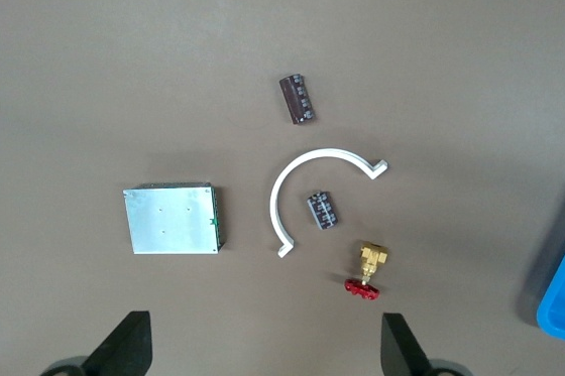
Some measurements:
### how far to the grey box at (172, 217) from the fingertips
~42.3 cm

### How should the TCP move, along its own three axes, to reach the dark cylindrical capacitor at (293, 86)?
right 1.3 cm, up 16.2 cm, forward 35.7 cm

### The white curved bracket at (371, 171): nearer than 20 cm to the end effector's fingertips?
no

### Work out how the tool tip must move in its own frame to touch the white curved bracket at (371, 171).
right 11.8 cm, up 5.0 cm, forward 36.4 cm

